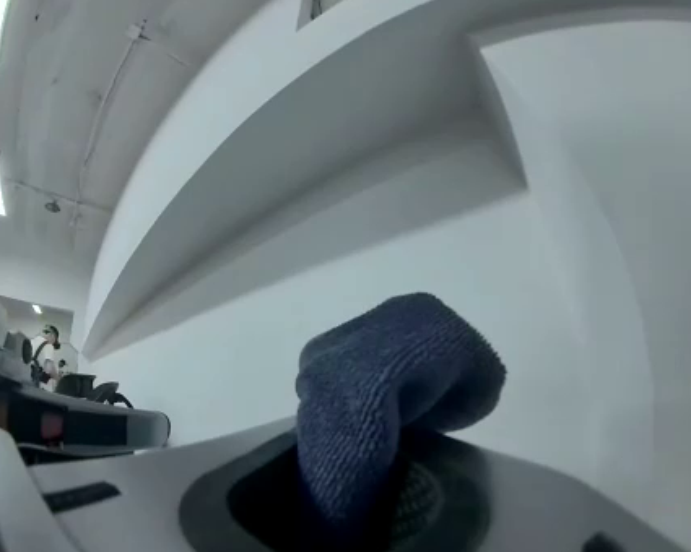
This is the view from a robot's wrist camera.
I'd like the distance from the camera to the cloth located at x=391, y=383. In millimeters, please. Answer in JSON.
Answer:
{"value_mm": 61}
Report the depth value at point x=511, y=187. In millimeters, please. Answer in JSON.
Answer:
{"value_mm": 254}
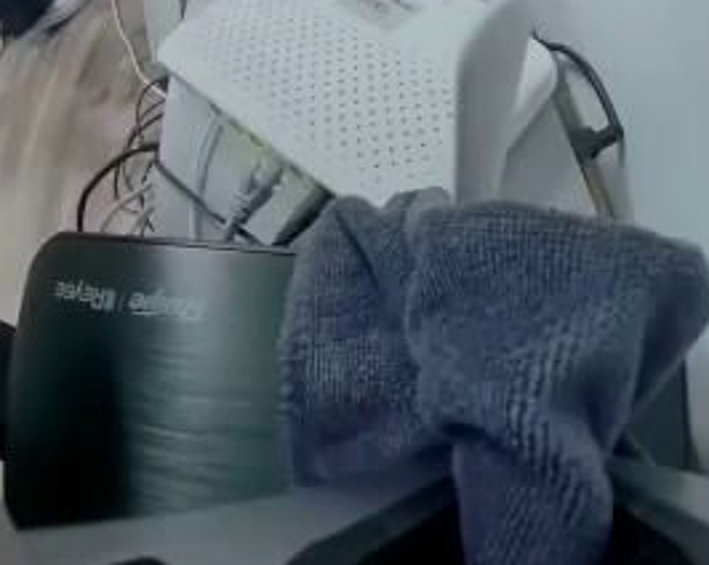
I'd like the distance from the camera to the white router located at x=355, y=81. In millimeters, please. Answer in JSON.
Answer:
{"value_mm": 165}
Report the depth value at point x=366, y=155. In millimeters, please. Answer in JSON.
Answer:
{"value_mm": 156}
